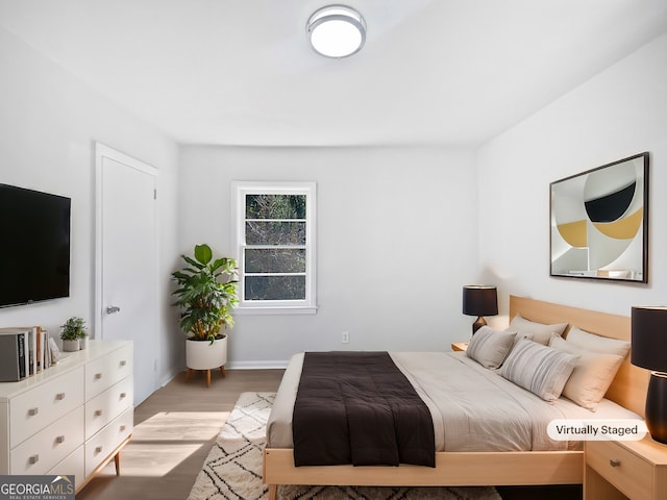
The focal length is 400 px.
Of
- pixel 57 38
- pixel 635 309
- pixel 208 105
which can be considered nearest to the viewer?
pixel 635 309

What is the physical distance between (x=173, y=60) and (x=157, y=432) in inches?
109

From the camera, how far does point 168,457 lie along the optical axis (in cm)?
281

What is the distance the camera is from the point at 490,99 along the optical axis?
333cm

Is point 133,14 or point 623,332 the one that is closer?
point 133,14

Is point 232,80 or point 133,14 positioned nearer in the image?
point 133,14

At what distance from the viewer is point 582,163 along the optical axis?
2.98 m

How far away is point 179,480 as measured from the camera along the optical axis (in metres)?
2.53

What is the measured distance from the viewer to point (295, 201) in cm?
500

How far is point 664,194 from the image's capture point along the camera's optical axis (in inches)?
90.0

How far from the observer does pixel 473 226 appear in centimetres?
496

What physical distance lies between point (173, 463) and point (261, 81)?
276 centimetres

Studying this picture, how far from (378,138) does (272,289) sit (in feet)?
7.23

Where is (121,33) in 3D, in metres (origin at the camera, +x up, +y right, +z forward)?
(1.24, -1.22, 2.32)

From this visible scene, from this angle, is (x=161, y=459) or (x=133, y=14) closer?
(x=133, y=14)

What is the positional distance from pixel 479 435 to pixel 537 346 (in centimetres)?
91

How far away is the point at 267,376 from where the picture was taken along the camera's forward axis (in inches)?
180

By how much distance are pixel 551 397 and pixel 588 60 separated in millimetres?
2159

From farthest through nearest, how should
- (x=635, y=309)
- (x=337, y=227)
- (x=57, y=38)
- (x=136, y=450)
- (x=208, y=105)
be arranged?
(x=337, y=227) > (x=208, y=105) > (x=136, y=450) > (x=57, y=38) > (x=635, y=309)

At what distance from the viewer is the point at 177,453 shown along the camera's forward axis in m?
2.86

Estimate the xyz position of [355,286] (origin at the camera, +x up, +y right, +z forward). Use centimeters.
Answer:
(-45, 27, 493)

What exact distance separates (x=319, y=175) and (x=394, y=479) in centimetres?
352

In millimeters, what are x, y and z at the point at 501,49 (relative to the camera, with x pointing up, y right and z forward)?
(1240, 1040, 2490)
